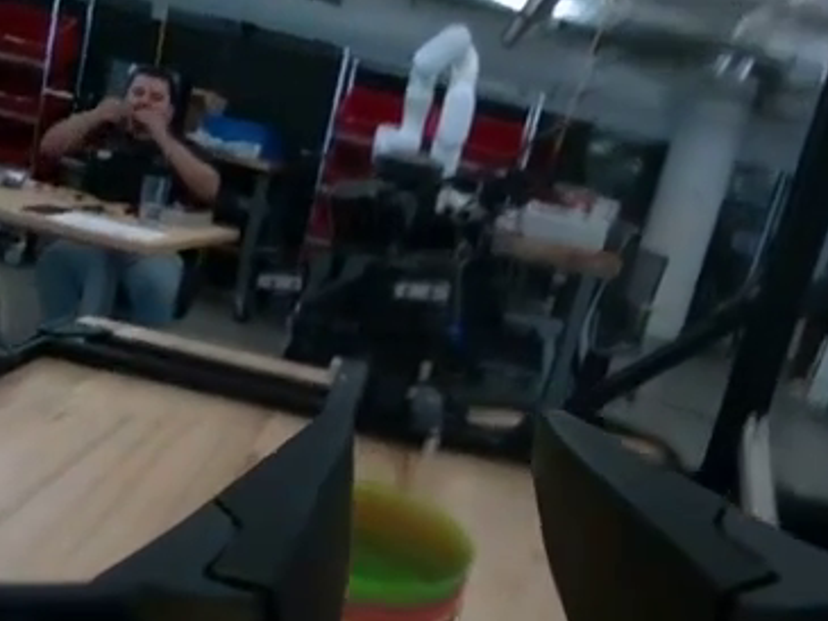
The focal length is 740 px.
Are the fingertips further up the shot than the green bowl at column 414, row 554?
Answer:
yes
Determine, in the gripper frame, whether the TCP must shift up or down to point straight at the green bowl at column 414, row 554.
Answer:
down
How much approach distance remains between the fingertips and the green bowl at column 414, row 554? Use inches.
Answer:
10.2 inches
